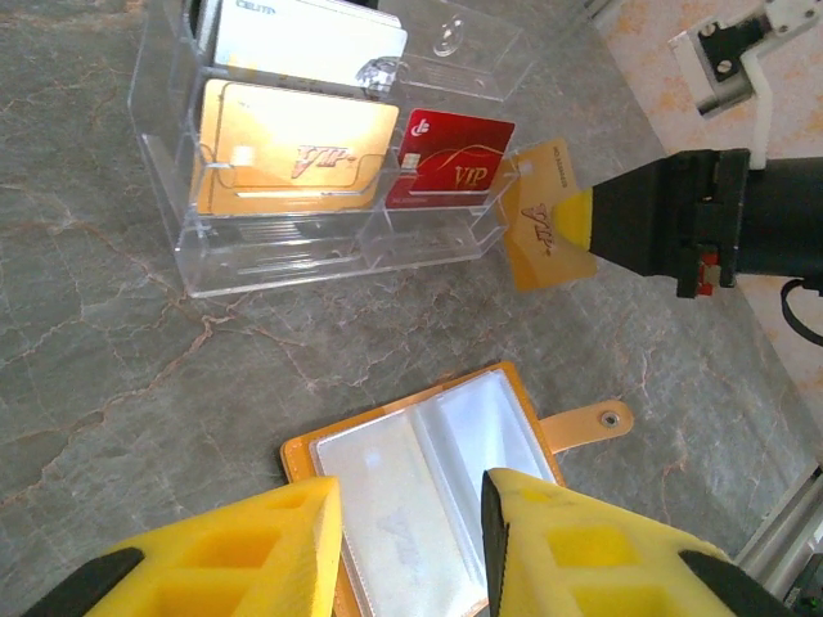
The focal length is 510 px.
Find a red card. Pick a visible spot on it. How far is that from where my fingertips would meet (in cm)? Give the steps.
Where the fingertips would meet: pixel (411, 496), depth ≈ 9.4 cm
Red card: pixel (450, 157), depth ≈ 28.4 cm
Forward = object depth - fingertip depth = 28.4 - 9.4 = 19.0 cm
Right of the fingertips ≈ 2.4 cm
Down from the fingertips ≈ -12.0 cm
Straight-line distance = √(forward² + right² + down²) = √(19.0² + 2.4² + (-12.0)²) = 22.6 cm
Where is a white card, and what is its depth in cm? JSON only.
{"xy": [302, 39], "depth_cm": 19.8}
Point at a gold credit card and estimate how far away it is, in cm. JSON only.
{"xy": [545, 219], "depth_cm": 31.0}
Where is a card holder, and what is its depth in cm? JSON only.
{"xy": [425, 469], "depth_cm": 24.0}
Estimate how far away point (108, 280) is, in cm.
20.1
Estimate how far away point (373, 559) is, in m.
0.21
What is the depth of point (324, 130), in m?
0.22
